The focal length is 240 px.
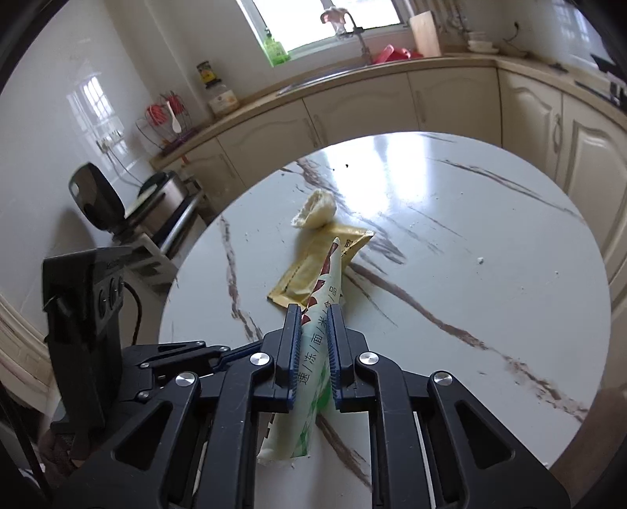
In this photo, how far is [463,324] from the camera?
155mm

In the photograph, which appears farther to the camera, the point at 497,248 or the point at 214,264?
the point at 214,264

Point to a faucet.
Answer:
(361, 39)

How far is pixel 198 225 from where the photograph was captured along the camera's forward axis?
101.6 centimetres

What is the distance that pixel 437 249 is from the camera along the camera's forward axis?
21.0 cm

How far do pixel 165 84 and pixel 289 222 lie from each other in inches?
58.25

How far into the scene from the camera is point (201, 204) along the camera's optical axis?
3.384 feet

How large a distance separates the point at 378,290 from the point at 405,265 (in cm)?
3.6

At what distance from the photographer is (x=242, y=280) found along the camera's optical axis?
28.3 cm

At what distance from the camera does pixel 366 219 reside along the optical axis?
0.903 feet

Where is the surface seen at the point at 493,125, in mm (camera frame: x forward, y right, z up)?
(758, 831, 583)

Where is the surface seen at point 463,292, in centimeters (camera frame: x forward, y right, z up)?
(17.1, 12.6, -3.2)

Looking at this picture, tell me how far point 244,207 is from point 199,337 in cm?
24.8

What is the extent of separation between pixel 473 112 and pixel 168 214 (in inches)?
53.05

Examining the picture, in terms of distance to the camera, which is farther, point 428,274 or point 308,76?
point 308,76

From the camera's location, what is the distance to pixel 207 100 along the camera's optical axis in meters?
1.192

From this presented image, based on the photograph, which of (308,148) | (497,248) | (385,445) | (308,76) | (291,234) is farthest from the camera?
(308,76)

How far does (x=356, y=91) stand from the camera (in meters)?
0.779
